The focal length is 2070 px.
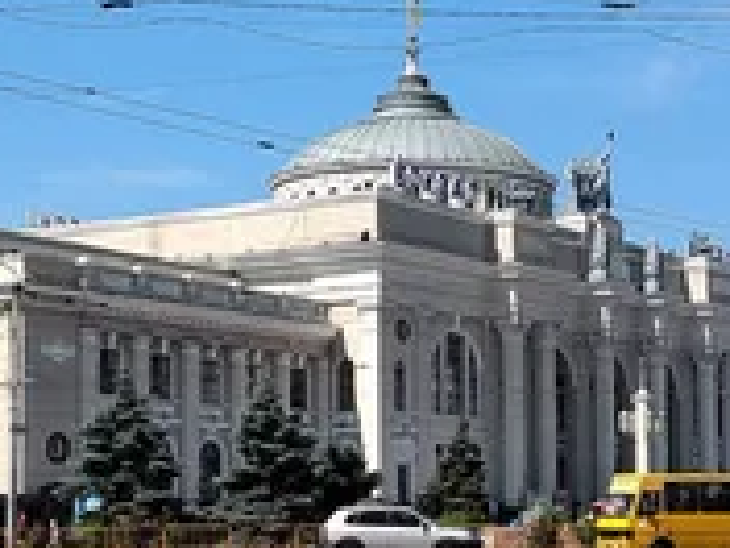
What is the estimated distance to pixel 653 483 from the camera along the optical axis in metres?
58.0

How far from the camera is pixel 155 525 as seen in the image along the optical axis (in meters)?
65.4

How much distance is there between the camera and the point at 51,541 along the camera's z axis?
210 feet

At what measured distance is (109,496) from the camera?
72.6 meters

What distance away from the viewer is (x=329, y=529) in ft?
175

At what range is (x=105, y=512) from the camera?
70017 mm

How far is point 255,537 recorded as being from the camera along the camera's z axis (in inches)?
2482
